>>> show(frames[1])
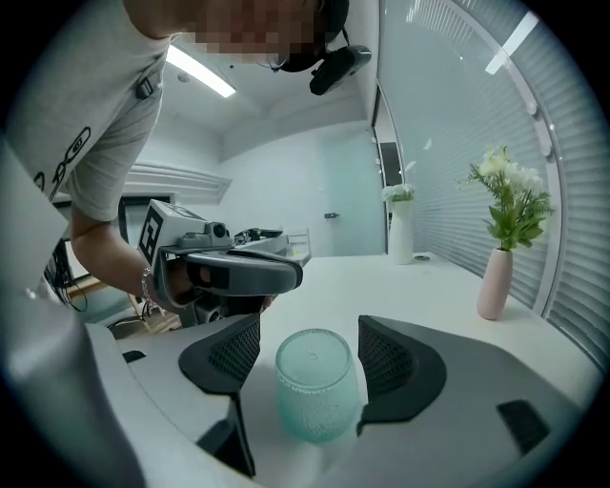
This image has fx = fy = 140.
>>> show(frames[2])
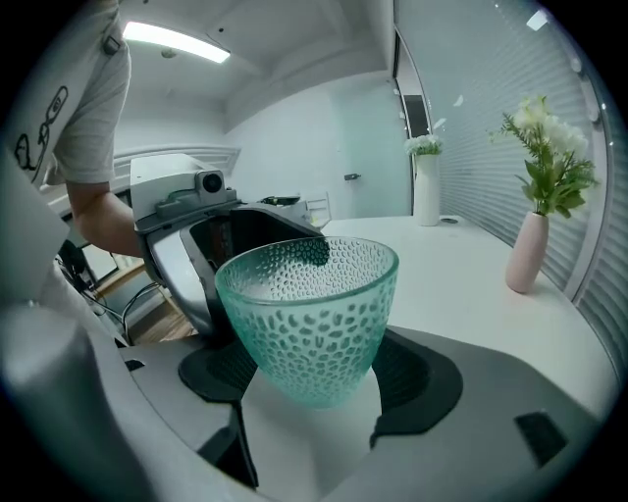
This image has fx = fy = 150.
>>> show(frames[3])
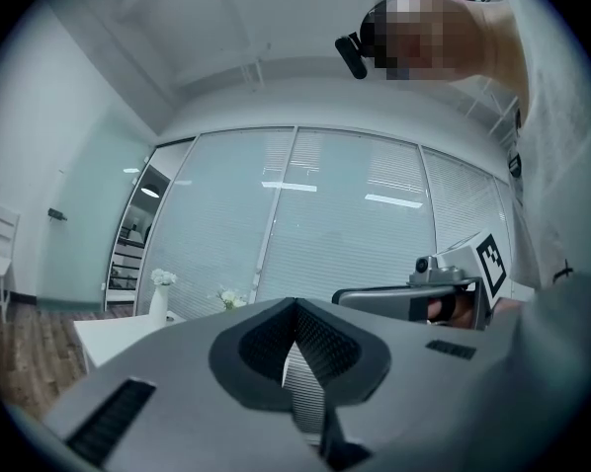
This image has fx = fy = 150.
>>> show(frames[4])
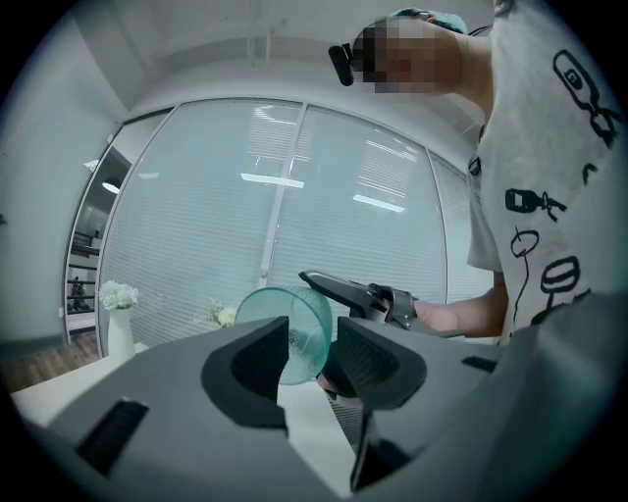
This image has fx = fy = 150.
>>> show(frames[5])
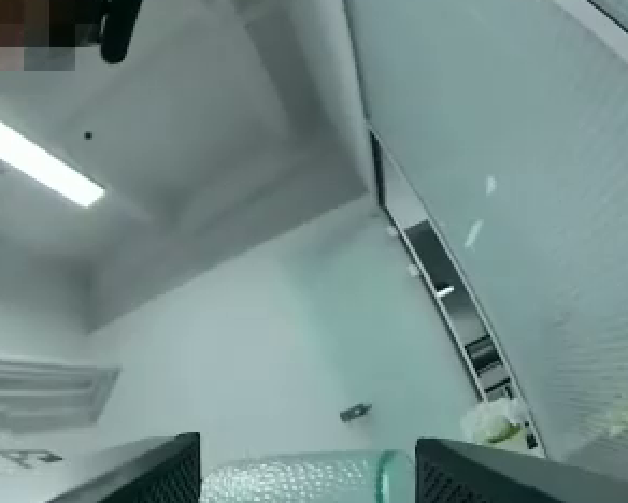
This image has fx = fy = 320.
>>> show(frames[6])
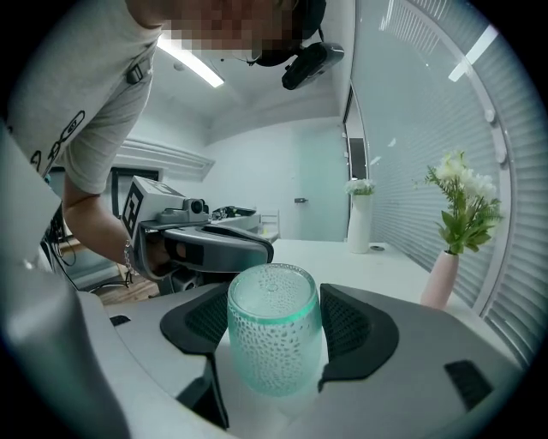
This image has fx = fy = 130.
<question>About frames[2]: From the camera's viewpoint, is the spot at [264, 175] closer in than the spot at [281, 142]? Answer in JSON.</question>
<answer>{"result": false}</answer>
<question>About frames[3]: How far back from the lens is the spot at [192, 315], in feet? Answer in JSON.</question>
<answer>{"result_ft": 2.6}</answer>
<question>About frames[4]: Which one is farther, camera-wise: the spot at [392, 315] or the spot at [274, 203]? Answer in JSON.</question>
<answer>{"result": "spot at [274, 203]"}</answer>
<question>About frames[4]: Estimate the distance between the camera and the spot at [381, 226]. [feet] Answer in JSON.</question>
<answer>{"result_ft": 2.4}</answer>
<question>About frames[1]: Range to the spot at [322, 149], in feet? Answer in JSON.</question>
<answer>{"result_ft": 6.6}</answer>
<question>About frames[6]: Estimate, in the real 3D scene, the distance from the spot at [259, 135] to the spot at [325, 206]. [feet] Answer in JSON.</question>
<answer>{"result_ft": 6.1}</answer>
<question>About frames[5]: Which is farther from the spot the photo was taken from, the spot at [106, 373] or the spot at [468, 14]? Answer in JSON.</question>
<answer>{"result": "spot at [106, 373]"}</answer>
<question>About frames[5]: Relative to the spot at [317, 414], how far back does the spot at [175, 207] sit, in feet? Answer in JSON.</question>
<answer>{"result_ft": 3.3}</answer>
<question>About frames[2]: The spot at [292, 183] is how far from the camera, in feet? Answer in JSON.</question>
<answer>{"result_ft": 7.5}</answer>
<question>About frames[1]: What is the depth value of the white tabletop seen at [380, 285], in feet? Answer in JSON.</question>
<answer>{"result_ft": 1.2}</answer>
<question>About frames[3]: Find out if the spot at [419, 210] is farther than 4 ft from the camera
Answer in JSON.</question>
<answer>{"result": false}</answer>
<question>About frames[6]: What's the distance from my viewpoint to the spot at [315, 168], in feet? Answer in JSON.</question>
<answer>{"result_ft": 6.6}</answer>
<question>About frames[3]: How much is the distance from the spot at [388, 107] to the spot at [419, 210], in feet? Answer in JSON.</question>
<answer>{"result_ft": 3.9}</answer>
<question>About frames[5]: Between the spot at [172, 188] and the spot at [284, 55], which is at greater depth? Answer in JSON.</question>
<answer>{"result": "spot at [172, 188]"}</answer>
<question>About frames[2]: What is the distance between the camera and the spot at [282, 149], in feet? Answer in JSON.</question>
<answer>{"result_ft": 6.8}</answer>
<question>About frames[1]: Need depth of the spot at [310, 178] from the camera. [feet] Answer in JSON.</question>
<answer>{"result_ft": 7.1}</answer>
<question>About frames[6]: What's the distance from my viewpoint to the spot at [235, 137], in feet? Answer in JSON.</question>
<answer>{"result_ft": 8.1}</answer>
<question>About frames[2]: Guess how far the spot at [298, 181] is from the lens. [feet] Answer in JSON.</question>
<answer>{"result_ft": 7.3}</answer>
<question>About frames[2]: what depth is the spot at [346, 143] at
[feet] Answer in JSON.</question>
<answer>{"result_ft": 5.7}</answer>
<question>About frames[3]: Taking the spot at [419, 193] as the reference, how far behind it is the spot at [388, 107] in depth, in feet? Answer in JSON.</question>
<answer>{"result_ft": 0.7}</answer>
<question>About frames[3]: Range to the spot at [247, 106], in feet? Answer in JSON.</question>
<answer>{"result_ft": 4.1}</answer>
